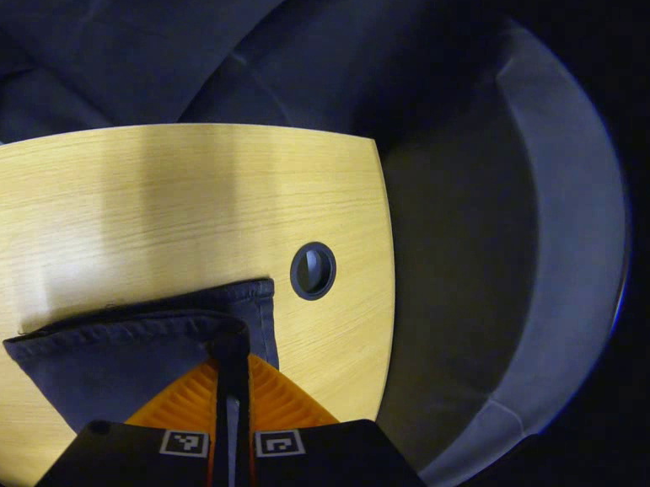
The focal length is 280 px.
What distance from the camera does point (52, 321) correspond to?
0.093 meters

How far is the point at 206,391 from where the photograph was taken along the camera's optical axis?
0.088 metres

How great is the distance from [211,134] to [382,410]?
0.511 metres

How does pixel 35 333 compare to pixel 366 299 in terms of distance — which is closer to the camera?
pixel 35 333

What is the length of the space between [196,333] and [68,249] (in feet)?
0.333

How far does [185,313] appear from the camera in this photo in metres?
0.144

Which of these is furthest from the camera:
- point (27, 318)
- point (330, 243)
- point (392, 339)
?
point (392, 339)

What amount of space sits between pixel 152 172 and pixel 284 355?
0.207 meters

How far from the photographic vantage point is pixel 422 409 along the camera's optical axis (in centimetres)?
30.7

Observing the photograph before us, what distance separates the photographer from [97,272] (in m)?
0.118

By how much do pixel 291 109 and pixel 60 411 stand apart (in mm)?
517

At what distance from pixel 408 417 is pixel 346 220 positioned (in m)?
0.356

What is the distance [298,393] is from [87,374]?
12.5 centimetres

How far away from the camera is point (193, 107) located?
404 mm

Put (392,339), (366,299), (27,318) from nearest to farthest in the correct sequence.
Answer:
(27,318) < (366,299) < (392,339)

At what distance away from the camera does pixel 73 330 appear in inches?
3.60

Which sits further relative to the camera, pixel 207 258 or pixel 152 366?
pixel 207 258

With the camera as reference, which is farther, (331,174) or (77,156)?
(331,174)

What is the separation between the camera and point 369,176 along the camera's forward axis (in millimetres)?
316

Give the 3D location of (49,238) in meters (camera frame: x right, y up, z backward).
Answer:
(-0.156, 0.005, -0.094)

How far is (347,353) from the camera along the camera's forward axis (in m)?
0.296

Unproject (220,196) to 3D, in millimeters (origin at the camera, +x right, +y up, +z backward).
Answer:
(-73, 39, -180)

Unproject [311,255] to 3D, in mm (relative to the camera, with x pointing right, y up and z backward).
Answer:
(-12, -12, -244)
